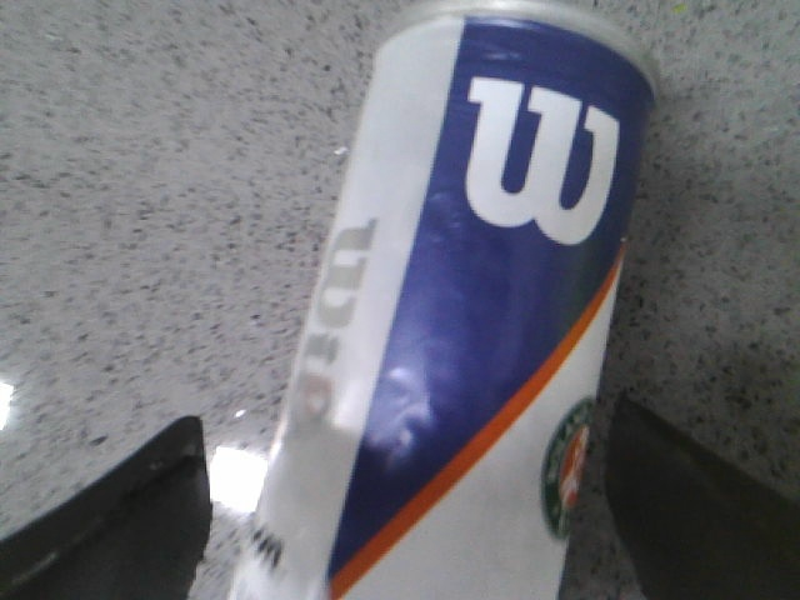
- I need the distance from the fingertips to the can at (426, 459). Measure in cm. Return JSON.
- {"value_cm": 0.4}
